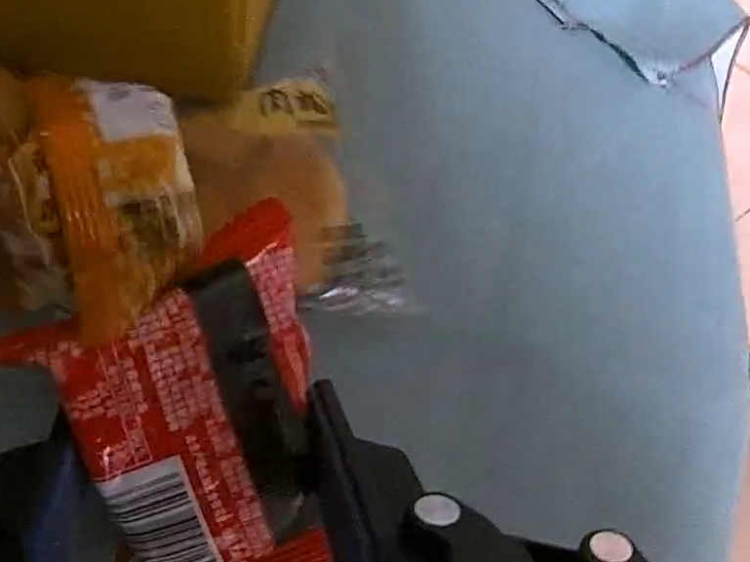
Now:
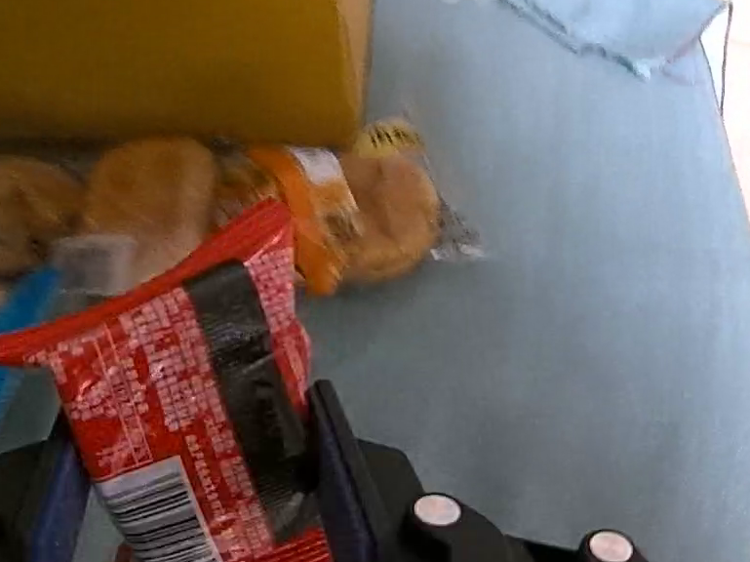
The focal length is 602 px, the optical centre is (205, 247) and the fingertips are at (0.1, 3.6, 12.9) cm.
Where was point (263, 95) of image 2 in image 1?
[126, 10]
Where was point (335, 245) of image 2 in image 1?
[136, 254]
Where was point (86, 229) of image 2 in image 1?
out of view
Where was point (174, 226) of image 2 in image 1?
out of view
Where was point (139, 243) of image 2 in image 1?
out of view
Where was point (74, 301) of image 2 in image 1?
out of view
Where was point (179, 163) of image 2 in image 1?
out of view
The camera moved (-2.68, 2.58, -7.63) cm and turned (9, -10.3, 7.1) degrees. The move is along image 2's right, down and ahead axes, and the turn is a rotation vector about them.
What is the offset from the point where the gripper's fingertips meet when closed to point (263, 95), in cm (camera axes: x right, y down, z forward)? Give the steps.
In image 1: (126, 10)
Lens distortion: too large to triangulate
Estimated depth: about 22.5 cm
Right of the camera = (x - centre x) * depth / focal length = (263 - 205) * 22.5 / 602 = 2.2 cm
Down from the camera = (y - centre y) * depth / focal length = (95 - 247) * 22.5 / 602 = -5.7 cm
Offset = (right, down, depth) - fingertips = (2.2, -5.7, 22.5) - (0.1, 3.6, 12.9) = (2.1, -9.3, 9.6) cm
Is that point where the fingertips would close? no
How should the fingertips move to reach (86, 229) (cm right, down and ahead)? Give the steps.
In image 1: out of view, so can't triangulate
Estimated depth: about 21.8 cm
Right of the camera = (x - centre x) * depth / focal length = (86 - 205) * 21.8 / 602 = -4.3 cm
Down from the camera = (y - centre y) * depth / focal length = (229 - 247) * 21.8 / 602 = -0.7 cm
Offset = (right, down, depth) - fingertips = (-4.3, -0.7, 21.8) - (0.1, 3.6, 12.9) = (-4.4, -4.3, 8.9) cm
Is that point where the fingertips would close? no
